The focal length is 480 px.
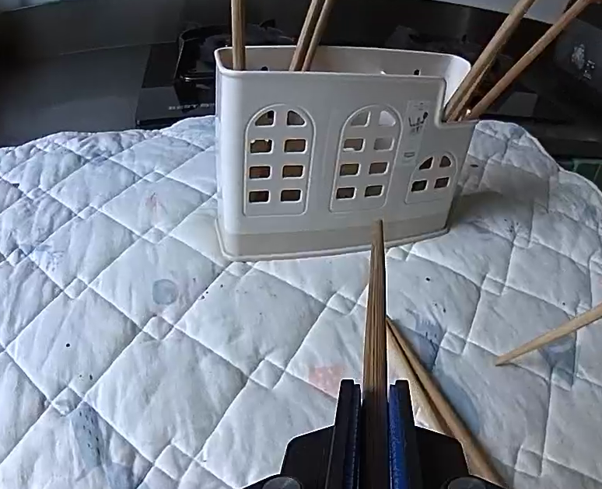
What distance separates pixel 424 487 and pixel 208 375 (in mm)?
216

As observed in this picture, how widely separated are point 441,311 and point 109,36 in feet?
3.077

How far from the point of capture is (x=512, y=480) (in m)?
0.223

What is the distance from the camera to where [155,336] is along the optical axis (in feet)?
0.983

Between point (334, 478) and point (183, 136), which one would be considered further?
point (183, 136)

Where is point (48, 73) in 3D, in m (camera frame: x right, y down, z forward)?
(-0.501, -0.332, 0.801)

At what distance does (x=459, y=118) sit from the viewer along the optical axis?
343mm

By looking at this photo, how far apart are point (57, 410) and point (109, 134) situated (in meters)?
0.364

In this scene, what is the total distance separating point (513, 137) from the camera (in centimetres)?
60.2

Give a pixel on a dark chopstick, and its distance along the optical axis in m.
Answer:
[376,362], 0.139 m

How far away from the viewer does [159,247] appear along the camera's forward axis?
14.47 inches

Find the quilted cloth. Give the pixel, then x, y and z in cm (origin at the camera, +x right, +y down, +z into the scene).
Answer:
(61, 316), at (-17.1, 4.7, 30.5)

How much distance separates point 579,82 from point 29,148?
1024mm

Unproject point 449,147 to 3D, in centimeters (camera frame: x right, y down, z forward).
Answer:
(11.3, -7.7, 35.4)

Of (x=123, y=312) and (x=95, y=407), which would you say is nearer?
(x=95, y=407)

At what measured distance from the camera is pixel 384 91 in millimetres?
302

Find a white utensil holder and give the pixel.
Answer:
(341, 152)

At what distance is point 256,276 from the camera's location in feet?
1.143

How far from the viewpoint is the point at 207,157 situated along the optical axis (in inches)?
19.21

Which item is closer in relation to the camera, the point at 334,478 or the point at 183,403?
the point at 334,478
